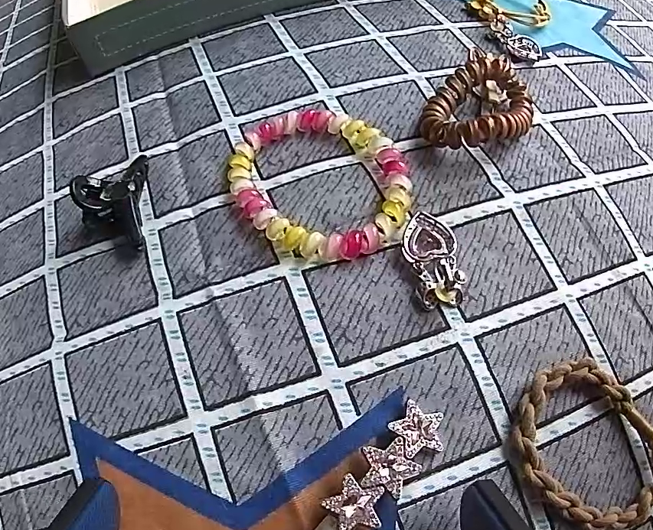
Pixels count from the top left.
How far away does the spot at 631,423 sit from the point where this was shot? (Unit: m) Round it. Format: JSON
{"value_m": 0.12}

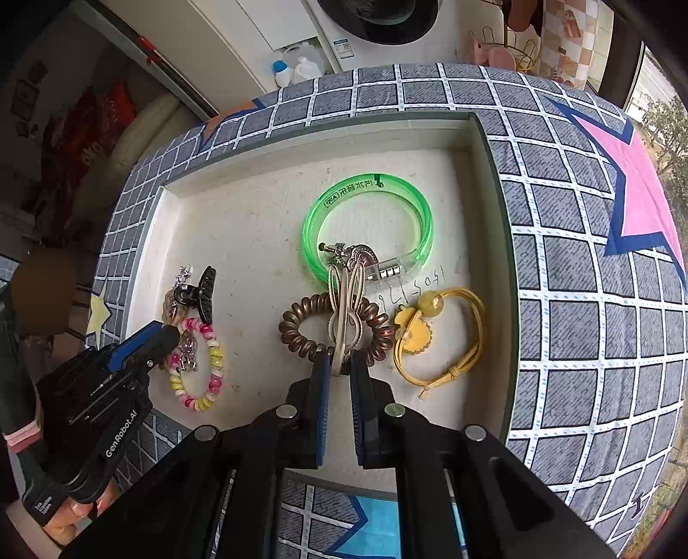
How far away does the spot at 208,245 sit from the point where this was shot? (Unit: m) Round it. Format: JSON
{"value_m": 0.20}

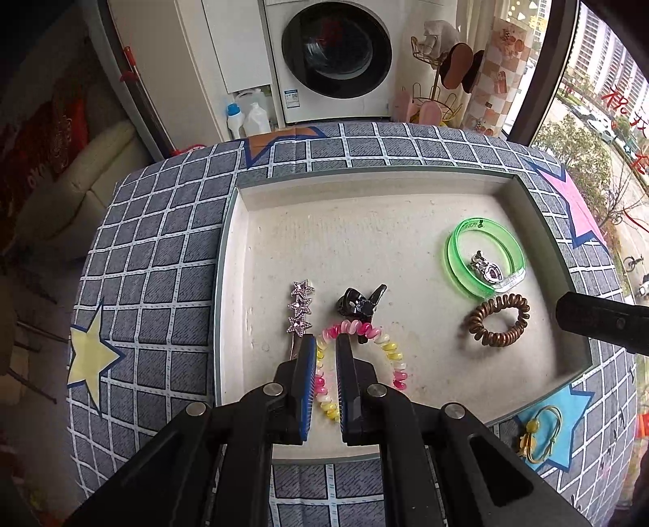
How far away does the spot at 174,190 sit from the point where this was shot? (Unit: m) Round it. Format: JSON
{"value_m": 0.26}

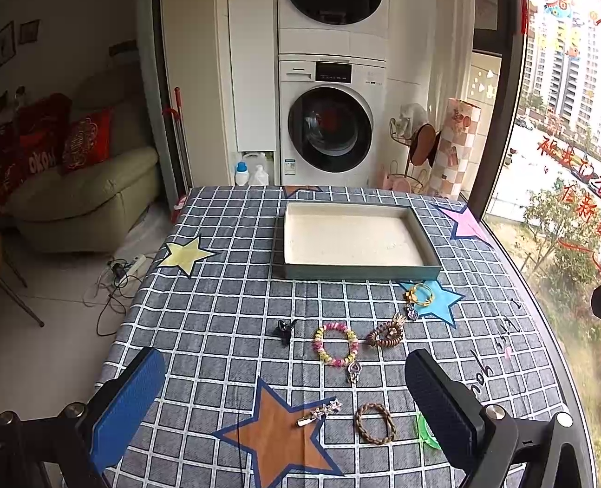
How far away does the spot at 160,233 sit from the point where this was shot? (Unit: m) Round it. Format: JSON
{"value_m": 1.51}

